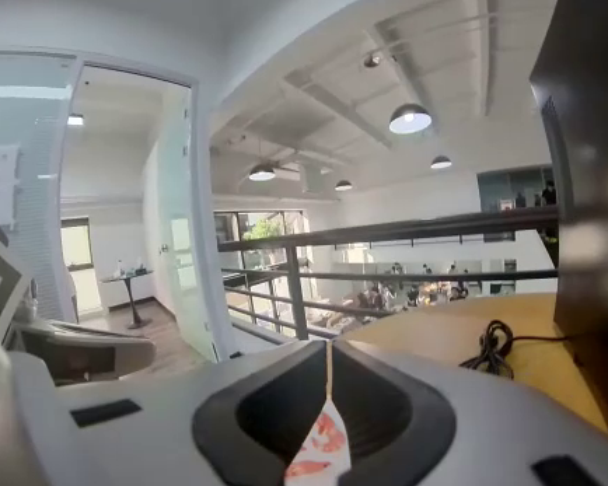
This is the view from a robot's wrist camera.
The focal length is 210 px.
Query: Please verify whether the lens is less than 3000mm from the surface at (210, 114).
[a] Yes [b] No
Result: a
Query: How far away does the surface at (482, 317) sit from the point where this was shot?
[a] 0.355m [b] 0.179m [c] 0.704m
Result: a
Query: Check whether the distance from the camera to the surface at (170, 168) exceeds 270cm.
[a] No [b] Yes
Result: a
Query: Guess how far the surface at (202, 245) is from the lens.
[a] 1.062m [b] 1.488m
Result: b
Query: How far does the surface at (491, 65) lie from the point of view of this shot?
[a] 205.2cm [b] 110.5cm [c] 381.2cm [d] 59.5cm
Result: a
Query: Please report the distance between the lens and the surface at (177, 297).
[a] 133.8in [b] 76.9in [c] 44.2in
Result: b
